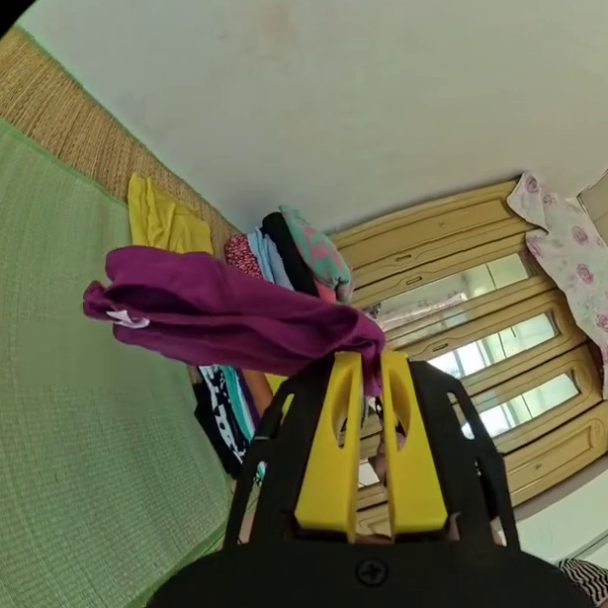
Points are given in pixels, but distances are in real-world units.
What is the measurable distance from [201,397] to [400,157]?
1.30 m

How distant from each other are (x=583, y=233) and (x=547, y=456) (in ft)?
4.94

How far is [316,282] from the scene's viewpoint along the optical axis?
109.2 centimetres

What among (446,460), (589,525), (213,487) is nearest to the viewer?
(446,460)

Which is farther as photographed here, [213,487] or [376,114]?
[376,114]

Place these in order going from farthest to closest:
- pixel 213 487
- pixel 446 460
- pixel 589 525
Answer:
pixel 589 525, pixel 213 487, pixel 446 460

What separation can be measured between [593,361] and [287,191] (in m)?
2.01

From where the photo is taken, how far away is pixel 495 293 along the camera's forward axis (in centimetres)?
132.5

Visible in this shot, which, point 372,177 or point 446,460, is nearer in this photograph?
point 446,460

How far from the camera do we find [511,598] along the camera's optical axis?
2.1 centimetres

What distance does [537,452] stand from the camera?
1.02m

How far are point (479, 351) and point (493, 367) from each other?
4.71 inches

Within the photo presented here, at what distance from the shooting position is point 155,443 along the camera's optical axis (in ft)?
1.46

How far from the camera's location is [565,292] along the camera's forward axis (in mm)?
1153

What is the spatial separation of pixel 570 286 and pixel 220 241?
73.48 inches

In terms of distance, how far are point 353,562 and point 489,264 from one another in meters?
1.73

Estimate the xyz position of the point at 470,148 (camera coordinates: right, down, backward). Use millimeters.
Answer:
(801, -872, -1203)

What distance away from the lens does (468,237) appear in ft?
4.66

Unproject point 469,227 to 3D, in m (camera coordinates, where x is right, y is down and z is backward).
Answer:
(0.931, -0.491, -1.435)

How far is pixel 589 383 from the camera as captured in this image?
1035 mm

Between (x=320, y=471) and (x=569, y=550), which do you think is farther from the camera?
(x=569, y=550)

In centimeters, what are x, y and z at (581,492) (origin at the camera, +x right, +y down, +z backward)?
(162.7, 107.4, -81.7)

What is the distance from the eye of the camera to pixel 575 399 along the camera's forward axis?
103.6cm
